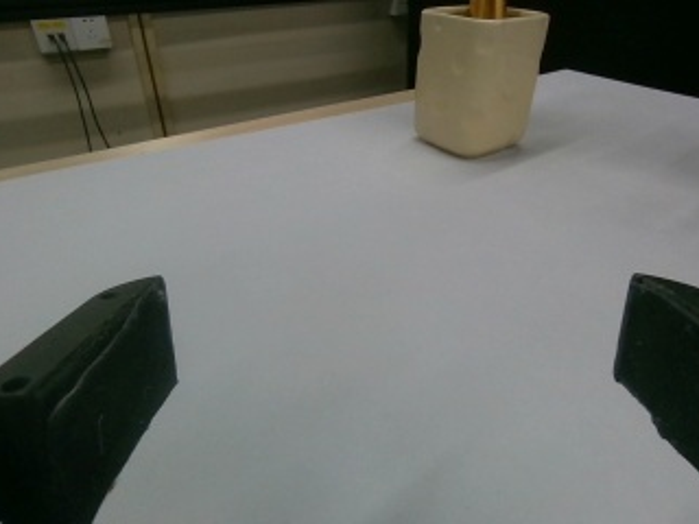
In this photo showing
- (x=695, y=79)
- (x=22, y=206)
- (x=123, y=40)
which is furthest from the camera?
(x=123, y=40)

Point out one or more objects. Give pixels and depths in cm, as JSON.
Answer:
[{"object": "cup", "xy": [479, 75], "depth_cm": 36.3}]

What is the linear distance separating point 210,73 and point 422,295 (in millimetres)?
1461

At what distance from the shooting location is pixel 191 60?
1.440 m

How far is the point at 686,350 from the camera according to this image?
0.078 meters

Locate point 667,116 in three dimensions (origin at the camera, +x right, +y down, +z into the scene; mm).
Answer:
(341, -156, 506)

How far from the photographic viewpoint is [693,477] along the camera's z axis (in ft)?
0.554

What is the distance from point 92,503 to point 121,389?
0.015 meters

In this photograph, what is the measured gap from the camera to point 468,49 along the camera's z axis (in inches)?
14.06

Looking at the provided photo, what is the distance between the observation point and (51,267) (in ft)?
0.904

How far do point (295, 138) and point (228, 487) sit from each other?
13.57 inches

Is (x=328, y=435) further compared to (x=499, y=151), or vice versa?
(x=499, y=151)

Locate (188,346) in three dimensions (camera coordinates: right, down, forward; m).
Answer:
(-0.075, 0.040, 0.222)

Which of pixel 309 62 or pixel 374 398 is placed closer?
pixel 374 398

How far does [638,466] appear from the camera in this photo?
0.566ft

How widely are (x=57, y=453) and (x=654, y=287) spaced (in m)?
0.096

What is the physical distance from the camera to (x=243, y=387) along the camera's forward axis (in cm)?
20.2

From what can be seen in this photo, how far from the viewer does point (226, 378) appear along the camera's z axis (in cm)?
20.6
